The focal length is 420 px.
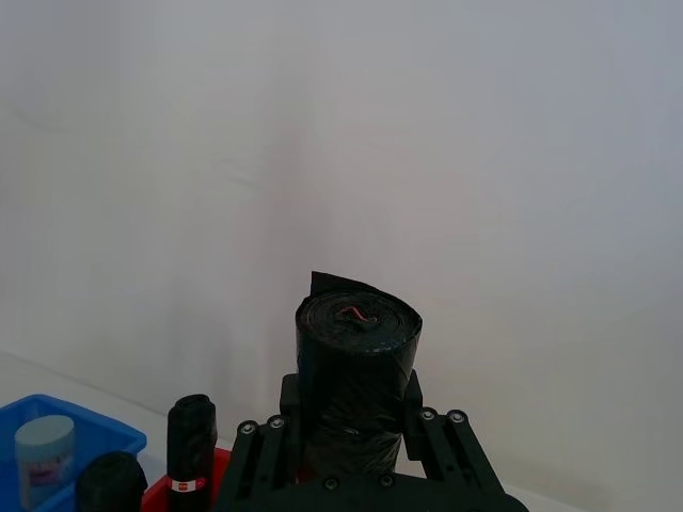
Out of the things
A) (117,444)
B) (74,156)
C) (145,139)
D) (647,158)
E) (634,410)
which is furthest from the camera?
(74,156)

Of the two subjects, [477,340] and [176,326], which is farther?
[176,326]

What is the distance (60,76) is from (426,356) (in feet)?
2.007

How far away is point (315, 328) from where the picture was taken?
0.142m

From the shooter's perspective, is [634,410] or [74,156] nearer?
[634,410]

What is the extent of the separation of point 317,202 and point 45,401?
0.393 m

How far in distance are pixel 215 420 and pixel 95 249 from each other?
0.367m

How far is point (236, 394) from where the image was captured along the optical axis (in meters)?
0.550

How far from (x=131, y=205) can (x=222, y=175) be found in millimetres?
153

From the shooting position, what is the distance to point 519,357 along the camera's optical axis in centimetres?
41.2

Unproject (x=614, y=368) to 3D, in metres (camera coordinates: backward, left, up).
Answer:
(-0.381, -0.251, -0.103)

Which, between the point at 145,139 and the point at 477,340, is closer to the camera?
the point at 477,340

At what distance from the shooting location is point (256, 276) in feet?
1.679

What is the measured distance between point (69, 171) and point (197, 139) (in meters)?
0.230

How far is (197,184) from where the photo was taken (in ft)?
1.713

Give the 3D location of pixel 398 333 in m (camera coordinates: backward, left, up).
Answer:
(-0.143, -0.020, -0.026)

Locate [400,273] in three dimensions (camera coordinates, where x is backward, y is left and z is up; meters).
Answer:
(-0.444, -0.064, -0.018)

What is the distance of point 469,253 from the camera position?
0.415 m

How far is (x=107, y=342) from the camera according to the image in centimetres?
62.3

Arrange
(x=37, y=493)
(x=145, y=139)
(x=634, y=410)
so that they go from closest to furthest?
(x=634, y=410) < (x=37, y=493) < (x=145, y=139)

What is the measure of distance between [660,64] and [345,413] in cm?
38.0

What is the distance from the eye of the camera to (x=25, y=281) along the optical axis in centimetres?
66.8

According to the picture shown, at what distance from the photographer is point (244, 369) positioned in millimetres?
539
